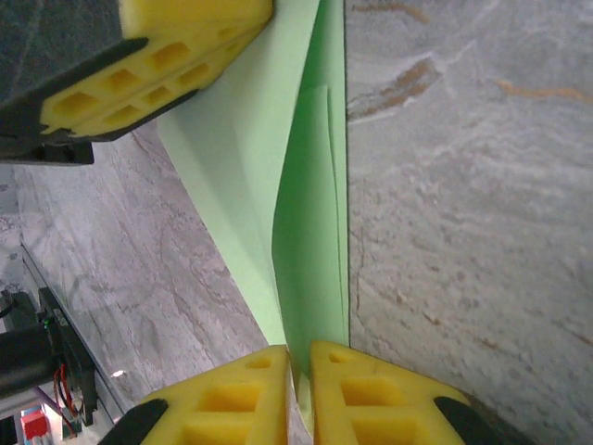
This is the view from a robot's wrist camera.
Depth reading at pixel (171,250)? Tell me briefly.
Pixel (171,250) appears at a camera distance of 16.0 cm.
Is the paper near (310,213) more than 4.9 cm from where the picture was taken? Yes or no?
Yes.
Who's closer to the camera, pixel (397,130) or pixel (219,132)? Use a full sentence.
Of pixel (397,130) and pixel (219,132), nearest the camera position is pixel (397,130).
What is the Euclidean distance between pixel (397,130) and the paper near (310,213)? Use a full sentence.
distance from pixel (397,130) to the paper near (310,213) is roughly 3.0 cm
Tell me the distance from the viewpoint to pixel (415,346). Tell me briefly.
The photo places pixel (415,346) at a depth of 7.6 cm.
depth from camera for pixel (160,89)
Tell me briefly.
Pixel (160,89) is at a depth of 9.9 cm.
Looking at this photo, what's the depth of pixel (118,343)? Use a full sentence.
From where the picture was taken, pixel (118,343) is about 24.6 cm away.
